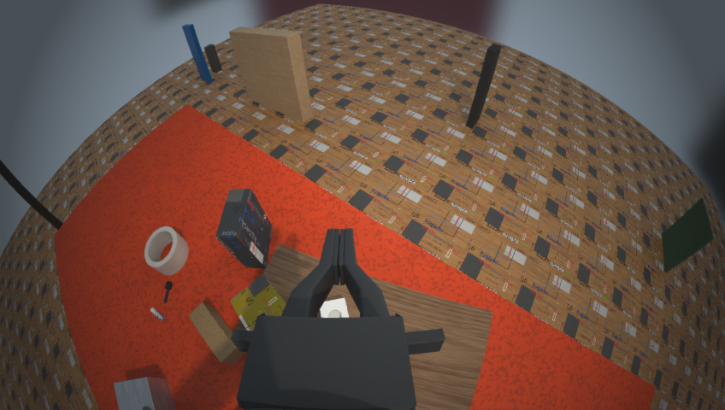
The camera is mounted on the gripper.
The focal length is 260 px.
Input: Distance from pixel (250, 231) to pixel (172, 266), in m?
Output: Roughly 0.233 meters
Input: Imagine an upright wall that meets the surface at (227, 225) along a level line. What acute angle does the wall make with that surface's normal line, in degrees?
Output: Roughly 0 degrees
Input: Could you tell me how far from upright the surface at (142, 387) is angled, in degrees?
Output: Roughly 90 degrees
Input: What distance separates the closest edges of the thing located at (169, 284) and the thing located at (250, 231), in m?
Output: Roughly 0.189 meters
